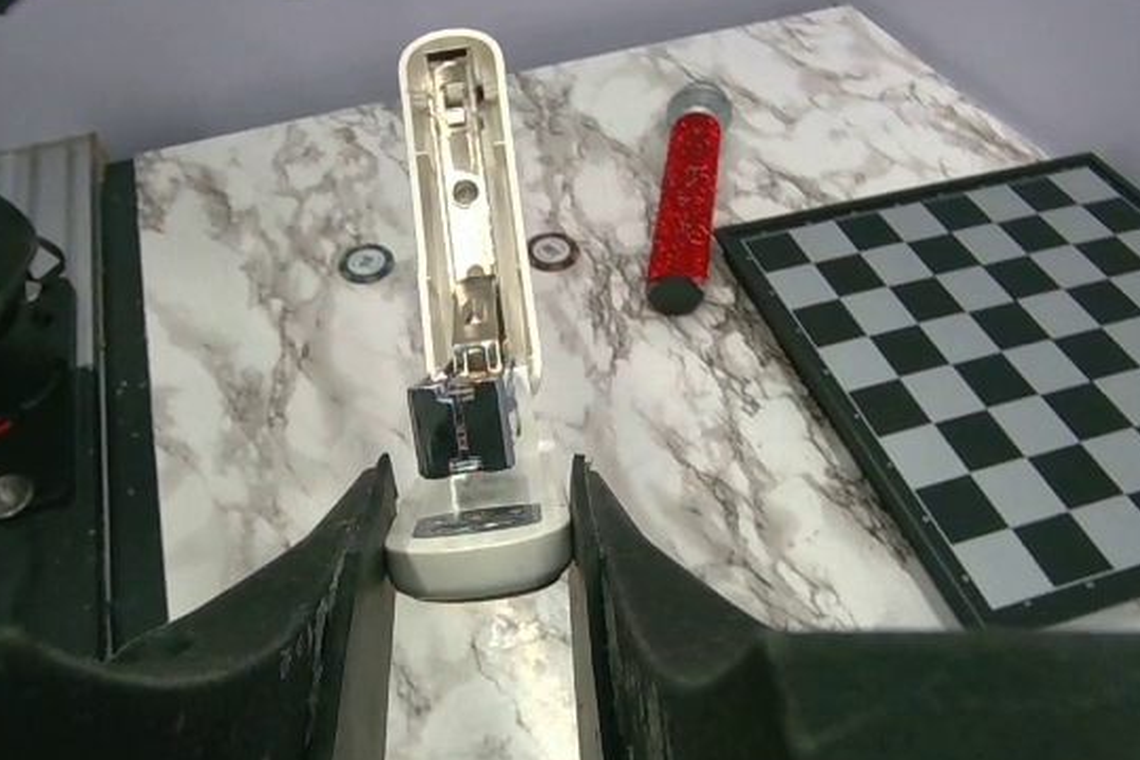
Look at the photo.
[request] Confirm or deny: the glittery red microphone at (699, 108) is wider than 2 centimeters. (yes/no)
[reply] Yes.
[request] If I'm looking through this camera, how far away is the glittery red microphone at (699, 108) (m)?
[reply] About 0.644 meters.
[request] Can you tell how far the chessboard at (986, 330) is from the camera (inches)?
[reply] About 20.3 inches.
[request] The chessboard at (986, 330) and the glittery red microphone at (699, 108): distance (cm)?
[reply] About 26.9 centimeters.
